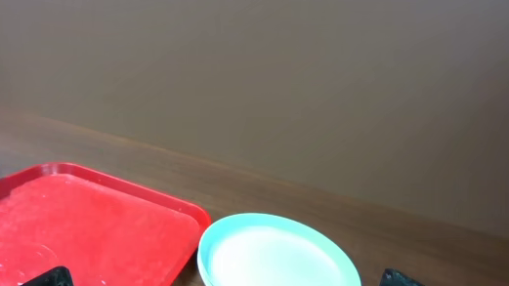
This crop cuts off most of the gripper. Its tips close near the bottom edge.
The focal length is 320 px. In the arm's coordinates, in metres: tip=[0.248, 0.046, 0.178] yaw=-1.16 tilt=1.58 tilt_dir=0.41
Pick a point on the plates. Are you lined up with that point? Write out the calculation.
Plates: at (279, 276)
Going straight down, the gripper lands: below the image
Offset right in the image ≈ 0.091 m
Offset up in the image ≈ 0.204 m
Image right, in the arm's axes = (cos(yaw), sin(yaw)) = (cos(-1.16), sin(-1.16)) = (0.399, -0.917)
Image up, in the arm's axes = (-sin(yaw), cos(yaw)) = (0.917, 0.399)
Move = offset right × image right + offset up × image up = 0.091 × (0.399, -0.917) + 0.204 × (0.917, 0.399) = (0.223, -0.002) m
Goal = tip + move = (0.248, 0.046) + (0.223, -0.002) = (0.471, 0.044) m
Distance to move = √(0.223² + (-0.002)²) = 0.223 m
Lined up (within 0.02 m)? 0.223 ≥ 0.02, so no
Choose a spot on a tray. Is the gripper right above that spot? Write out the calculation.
Tray: at (63, 247)
Going straight down, the gripper lands: below the image
Offset right in the image ≈ -0.153 m
Offset up in the image ≈ 0.210 m
Image right, in the arm's axes = (cos(yaw), sin(yaw)) = (cos(-1.16), sin(-1.16)) = (0.399, -0.917)
Image up, in the arm's axes = (-sin(yaw), cos(yaw)) = (0.917, 0.399)
Move = offset right × image right + offset up × image up = -0.153 × (0.399, -0.917) + 0.210 × (0.917, 0.399) = (0.132, 0.224) m
Goal = tip + move = (0.248, 0.046) + (0.132, 0.224) = (0.380, 0.270) m
Distance to move = √(0.132² + 0.224²) = 0.260 m
Lined up (within 0.02 m)? 0.260 ≥ 0.02, so no
